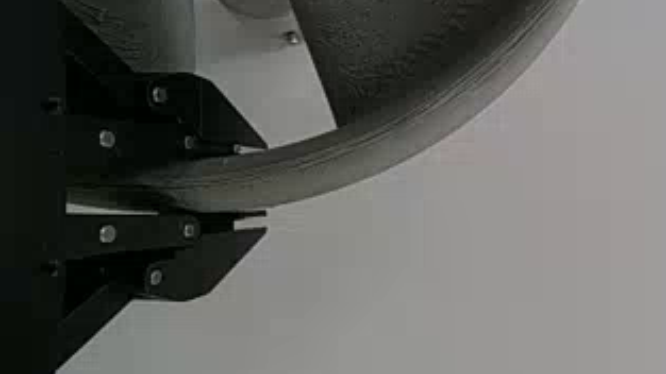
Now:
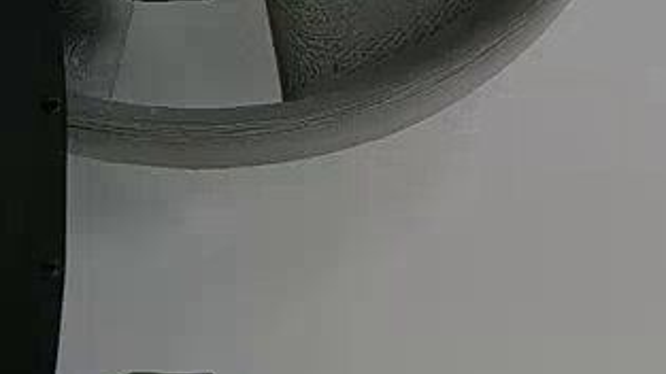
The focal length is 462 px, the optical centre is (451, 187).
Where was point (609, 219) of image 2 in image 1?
[514, 240]
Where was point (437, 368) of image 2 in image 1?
[394, 345]
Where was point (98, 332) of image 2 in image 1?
[162, 321]
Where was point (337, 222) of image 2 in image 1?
[325, 244]
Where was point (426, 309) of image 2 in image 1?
[387, 303]
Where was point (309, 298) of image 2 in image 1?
[306, 296]
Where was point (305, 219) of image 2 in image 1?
[303, 242]
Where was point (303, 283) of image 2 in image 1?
[302, 286]
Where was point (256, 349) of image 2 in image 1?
[269, 332]
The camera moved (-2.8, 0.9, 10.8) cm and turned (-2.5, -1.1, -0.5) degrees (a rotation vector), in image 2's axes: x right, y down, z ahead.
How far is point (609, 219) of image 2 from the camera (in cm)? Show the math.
Same point in image 1: (514, 240)
Lens distortion: small
With the camera's turn undone = (514, 240) rotated by (2.5, 1.1, 0.5) degrees = (522, 220)
Disparity in x = 522 - 609 = -87 px
Pixels from centre = 522 - 451 = 71 px
Depth = (focal length · move right - pixels from centre · move ahead) / disparity = (462 · (-2.8) - 71 · 10.8) / (-87) = (-1293.6 - 766.8) / (-87) = -2060.4 / (-87) = 23.7 cm
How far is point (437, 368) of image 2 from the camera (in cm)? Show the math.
Same point in image 1: (394, 345)
Lens distortion: small
With the camera's turn undone = (394, 345) rotated by (2.5, 1.1, 0.5) degrees = (402, 322)
Disparity in y = 322 - 368 = -46 px
Pixels from centre = 322 - 187 = 135 px
Depth = (focal length · move down - pixels from centre · move ahead) / disparity = (462 · 0.9 - 135 · 10.8) / (-46) = (415.8 - 1458) / (-46) = -1042.2 / (-46) = 22.7 cm
